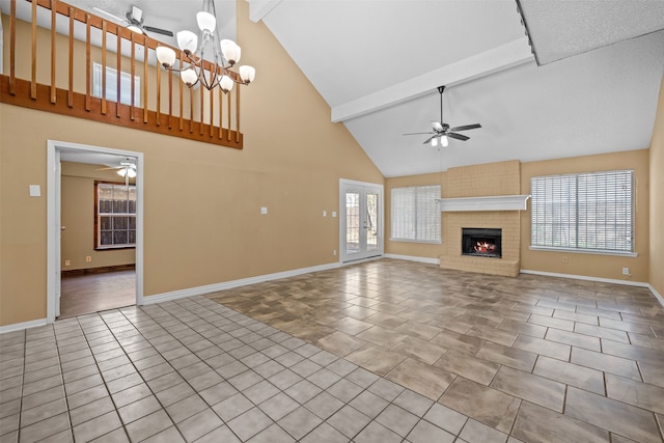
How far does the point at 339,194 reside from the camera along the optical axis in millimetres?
6977

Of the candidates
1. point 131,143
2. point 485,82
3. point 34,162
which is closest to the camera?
point 34,162

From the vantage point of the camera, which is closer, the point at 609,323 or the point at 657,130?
the point at 609,323

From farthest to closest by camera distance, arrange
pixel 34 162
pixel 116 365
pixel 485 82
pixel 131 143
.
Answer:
1. pixel 485 82
2. pixel 131 143
3. pixel 34 162
4. pixel 116 365

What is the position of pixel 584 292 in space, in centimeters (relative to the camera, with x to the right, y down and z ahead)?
(412, 115, 461)

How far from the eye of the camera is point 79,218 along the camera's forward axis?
632 cm

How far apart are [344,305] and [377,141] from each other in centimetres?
471

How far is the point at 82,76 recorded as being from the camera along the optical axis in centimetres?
519

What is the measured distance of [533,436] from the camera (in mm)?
1599

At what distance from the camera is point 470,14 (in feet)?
13.0

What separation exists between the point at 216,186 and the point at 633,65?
6.25 meters

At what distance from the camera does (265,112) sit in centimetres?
540

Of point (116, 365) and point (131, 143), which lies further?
point (131, 143)

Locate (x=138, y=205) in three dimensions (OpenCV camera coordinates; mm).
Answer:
(-2724, -219, 3980)

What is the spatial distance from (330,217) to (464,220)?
325cm

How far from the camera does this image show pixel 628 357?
250cm

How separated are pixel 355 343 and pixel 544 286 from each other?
412cm

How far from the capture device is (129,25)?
14.5 feet

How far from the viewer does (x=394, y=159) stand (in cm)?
756

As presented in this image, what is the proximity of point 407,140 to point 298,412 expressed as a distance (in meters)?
6.16

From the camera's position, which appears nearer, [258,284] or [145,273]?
[145,273]

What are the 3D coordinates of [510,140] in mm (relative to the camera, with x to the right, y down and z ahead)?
(3620, -1637, 5719)

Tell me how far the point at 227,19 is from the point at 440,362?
21.2 ft
